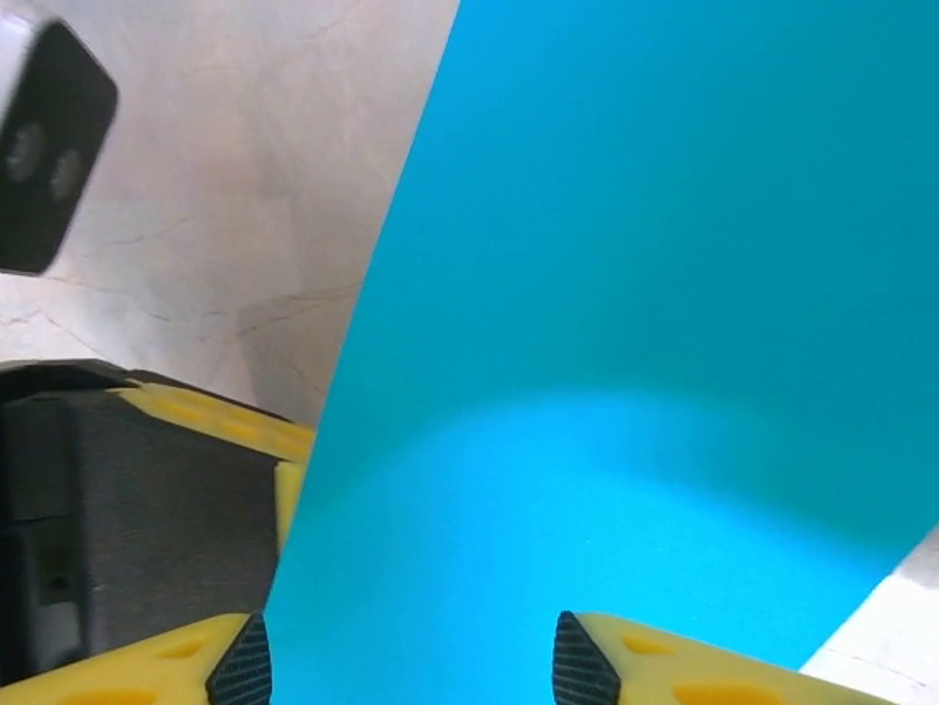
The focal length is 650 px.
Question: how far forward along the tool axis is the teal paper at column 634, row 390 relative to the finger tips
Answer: The teal paper at column 634, row 390: 3.5 centimeters.

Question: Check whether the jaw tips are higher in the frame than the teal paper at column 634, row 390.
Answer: No.

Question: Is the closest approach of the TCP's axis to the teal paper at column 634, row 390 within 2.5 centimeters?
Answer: no

